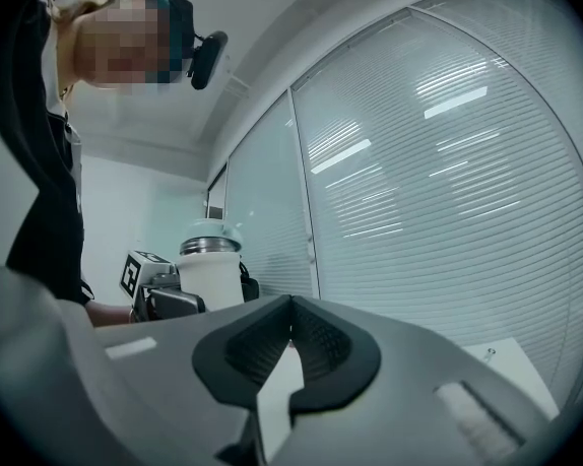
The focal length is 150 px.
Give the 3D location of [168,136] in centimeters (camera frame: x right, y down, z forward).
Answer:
(-210.7, -160.4, 190.5)

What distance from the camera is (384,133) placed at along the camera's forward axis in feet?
1.553

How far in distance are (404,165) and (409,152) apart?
53 millimetres

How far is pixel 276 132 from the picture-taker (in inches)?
38.84

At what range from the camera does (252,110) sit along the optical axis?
1.348 m

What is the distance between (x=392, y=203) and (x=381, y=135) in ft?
0.920

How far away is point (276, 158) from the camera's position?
950 mm

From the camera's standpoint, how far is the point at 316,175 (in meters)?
0.706

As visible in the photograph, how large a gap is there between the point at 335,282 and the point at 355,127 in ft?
2.214

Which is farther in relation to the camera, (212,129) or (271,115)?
(212,129)

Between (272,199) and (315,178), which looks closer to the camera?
(315,178)

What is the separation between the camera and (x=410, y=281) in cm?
40.2

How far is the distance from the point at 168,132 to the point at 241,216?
7.943 feet

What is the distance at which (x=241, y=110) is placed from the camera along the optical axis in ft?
5.335

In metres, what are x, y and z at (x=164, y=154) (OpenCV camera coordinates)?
(-2.037, -1.213, 1.852)

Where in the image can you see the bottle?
(210, 271)

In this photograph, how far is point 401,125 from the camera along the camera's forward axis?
42.1cm

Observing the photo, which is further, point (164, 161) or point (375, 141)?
point (164, 161)
